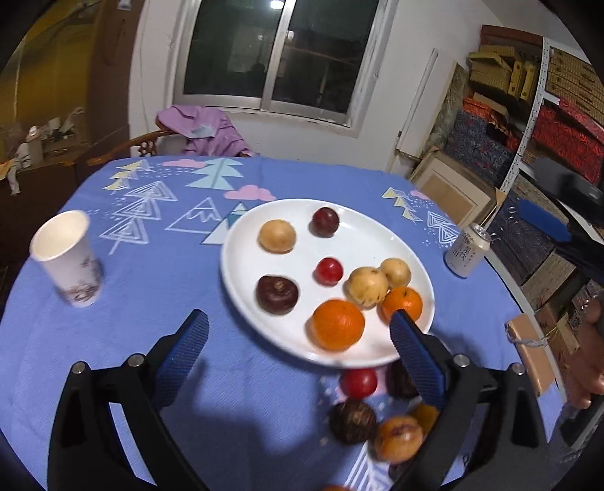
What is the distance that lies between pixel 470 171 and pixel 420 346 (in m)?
1.434

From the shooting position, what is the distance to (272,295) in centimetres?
21.0

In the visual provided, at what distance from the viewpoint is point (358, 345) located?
0.210 m

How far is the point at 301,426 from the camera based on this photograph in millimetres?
149

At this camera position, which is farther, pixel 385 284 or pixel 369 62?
pixel 369 62

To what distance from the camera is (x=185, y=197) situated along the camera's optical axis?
1.130ft

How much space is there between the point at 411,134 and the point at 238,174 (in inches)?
53.74

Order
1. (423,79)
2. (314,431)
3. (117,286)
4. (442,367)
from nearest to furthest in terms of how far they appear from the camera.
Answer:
(442,367), (314,431), (117,286), (423,79)

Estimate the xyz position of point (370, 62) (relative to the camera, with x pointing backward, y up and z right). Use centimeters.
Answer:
(-103.7, 114.4, 44.1)

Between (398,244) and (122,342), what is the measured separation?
367 millimetres

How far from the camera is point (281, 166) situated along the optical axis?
0.491m

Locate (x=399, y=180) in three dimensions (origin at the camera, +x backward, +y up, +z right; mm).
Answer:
(-609, 199, 295)

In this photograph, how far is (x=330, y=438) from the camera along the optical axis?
0.143 metres

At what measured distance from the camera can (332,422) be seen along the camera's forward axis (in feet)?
0.485

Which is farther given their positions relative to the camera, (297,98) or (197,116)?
(297,98)

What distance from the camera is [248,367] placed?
18.0 centimetres

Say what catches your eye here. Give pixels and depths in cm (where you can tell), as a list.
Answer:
- smaller orange [402,302]: 21.8 cm
- paper cup [68,257]
- yellow pear [367,286]: 23.3 cm
- large orange [337,324]: 18.1 cm
- drink can [466,251]: 32.6 cm
- white plate [362,242]: 34.2 cm

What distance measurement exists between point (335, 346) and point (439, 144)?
5.674 ft
